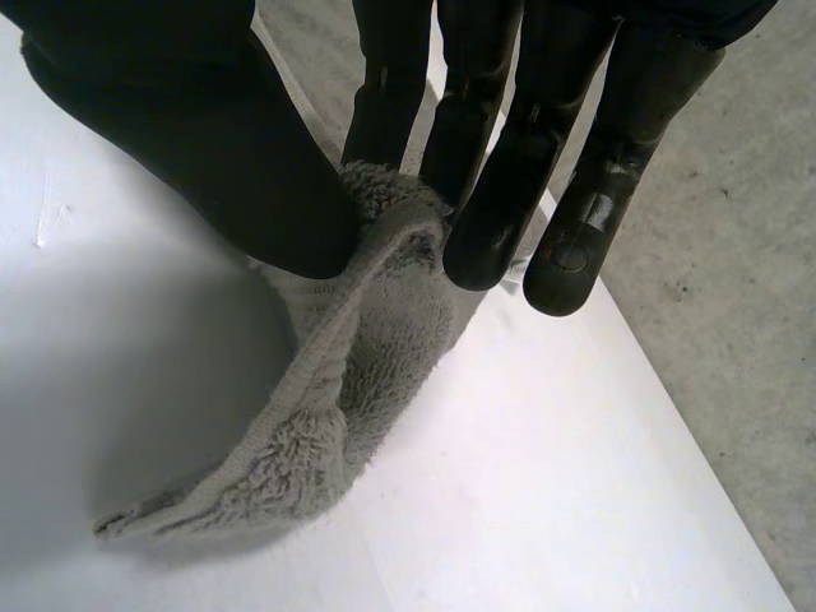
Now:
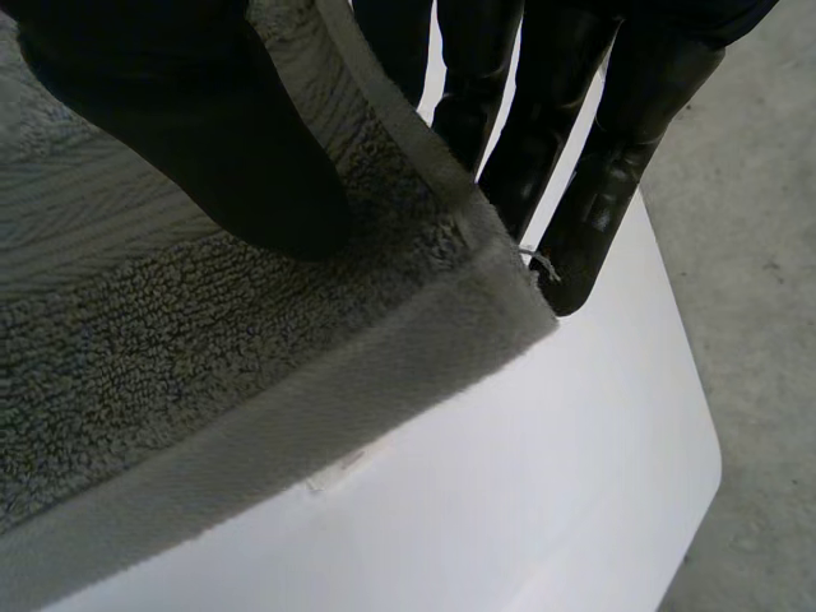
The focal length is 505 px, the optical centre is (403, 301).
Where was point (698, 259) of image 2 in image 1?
[733, 437]
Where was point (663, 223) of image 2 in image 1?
[686, 402]
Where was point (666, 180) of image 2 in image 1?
[678, 358]
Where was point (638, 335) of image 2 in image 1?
[712, 539]
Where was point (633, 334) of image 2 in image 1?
[708, 539]
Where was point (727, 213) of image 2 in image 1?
[750, 387]
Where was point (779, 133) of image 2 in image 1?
[780, 308]
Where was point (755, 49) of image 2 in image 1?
[732, 236]
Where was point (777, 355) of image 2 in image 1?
out of view
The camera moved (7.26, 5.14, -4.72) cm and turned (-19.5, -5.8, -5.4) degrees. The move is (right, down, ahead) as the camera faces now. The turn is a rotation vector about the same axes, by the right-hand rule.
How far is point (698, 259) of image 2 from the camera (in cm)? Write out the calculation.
In image 1: (733, 437)
Lens distortion: small
With the camera's turn undone = (733, 437) rotated by (19.5, 5.8, 5.4) degrees = (788, 299)
Parallax in x = 788 - 698 = 90 px
Pixels from centre = 788 - 403 = 385 px
Depth = (focal length * move right - pixels from centre * move ahead) / parallax = (505 * 7.26 - 385 * (-4.72)) / 90 = (3666.3 - (-1817.2)) / 90 = 5483.5 / 90 = 60.9 cm
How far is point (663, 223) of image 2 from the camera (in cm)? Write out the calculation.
In image 1: (686, 402)
Lens distortion: small
With the camera's turn undone = (686, 402) rotated by (19.5, 5.8, 5.4) degrees = (748, 259)
Parallax in x = 748 - 663 = 85 px
Pixels from centre = 748 - 403 = 345 px
Depth = (focal length * move right - pixels from centre * move ahead) / parallax = (505 * 7.26 - 345 * (-4.72)) / 85 = (3666.3 - (-1628.4)) / 85 = 5294.7 / 85 = 62.3 cm
